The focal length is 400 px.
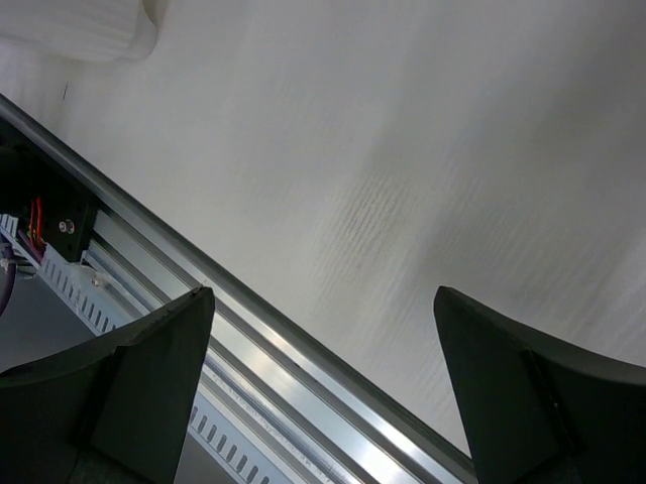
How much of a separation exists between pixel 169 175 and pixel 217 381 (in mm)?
159

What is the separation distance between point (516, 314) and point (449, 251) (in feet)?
0.15

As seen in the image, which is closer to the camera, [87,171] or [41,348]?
[87,171]

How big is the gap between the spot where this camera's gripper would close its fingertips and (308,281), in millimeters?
102

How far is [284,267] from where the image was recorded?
258 millimetres

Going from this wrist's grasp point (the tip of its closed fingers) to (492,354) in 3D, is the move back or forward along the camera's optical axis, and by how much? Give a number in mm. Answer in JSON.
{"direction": "back", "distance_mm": 49}

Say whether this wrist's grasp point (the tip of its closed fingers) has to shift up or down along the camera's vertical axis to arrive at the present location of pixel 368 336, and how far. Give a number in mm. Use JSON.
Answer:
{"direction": "down", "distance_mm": 34}

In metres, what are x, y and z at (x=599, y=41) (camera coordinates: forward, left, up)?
(0.169, -0.118, 0.089)

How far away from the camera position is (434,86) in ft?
0.67

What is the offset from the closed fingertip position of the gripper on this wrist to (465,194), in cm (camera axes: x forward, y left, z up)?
(5.2, -7.3, 4.6)

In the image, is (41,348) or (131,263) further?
(41,348)

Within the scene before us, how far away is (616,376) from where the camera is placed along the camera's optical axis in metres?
0.07

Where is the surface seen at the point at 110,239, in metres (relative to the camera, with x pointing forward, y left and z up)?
(0.339, 0.187, 0.006)

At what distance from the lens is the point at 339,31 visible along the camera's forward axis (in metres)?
0.22

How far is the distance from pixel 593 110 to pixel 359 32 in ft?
0.41

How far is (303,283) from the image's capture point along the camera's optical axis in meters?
0.25

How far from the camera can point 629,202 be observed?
0.17 metres

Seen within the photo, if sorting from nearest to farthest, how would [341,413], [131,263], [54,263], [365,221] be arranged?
[365,221] < [341,413] < [131,263] < [54,263]

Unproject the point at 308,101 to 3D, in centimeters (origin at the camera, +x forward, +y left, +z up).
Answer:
(23.7, 1.1, 8.7)

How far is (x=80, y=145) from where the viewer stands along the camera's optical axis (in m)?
0.34

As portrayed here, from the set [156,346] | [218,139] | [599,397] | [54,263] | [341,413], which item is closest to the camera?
[599,397]

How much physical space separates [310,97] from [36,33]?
6.38 inches

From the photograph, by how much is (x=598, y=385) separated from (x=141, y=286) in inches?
12.92

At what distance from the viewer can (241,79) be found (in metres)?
0.26

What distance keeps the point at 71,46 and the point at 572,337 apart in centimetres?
33.3

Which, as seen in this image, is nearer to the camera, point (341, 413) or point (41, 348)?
point (341, 413)

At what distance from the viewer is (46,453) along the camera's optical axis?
0.209 feet
